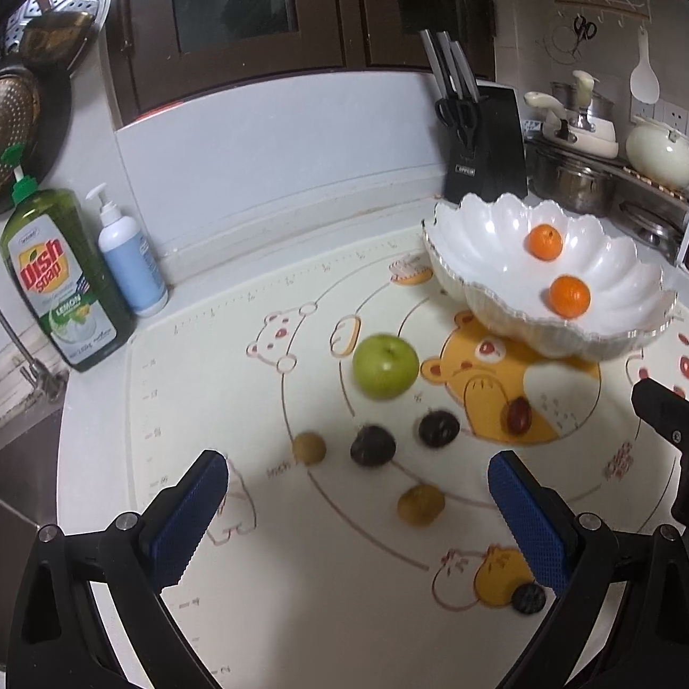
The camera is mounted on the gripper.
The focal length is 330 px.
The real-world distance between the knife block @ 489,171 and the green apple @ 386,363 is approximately 44.4 centimeters.
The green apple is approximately 4.7 centimeters in width.
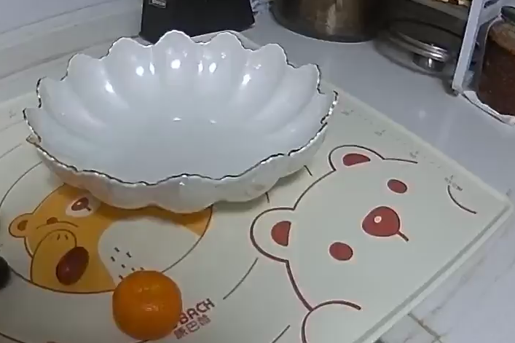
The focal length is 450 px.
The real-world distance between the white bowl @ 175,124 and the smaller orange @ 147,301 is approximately 25.0 centimeters.
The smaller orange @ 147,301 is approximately 4.5 centimeters in width.
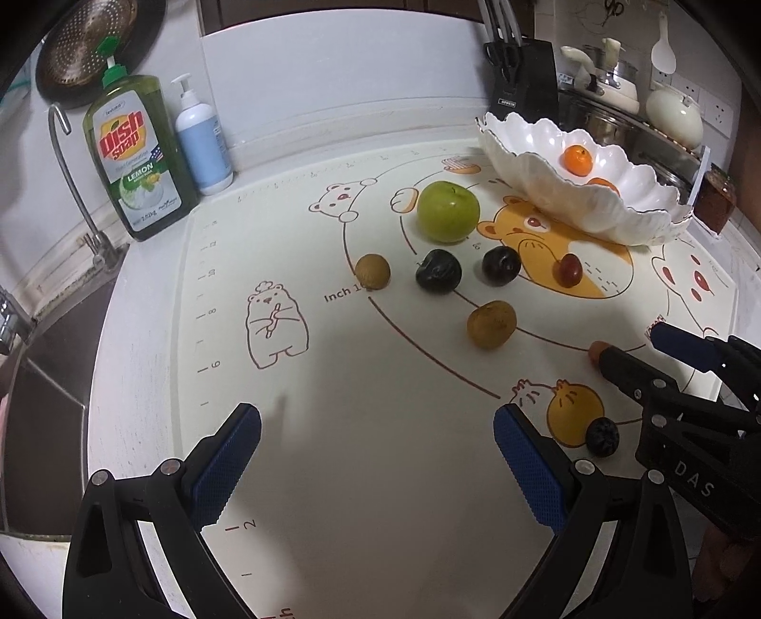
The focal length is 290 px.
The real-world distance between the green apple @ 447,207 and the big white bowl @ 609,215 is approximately 14.1 centimeters.
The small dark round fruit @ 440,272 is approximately 2.6 centimeters in width.
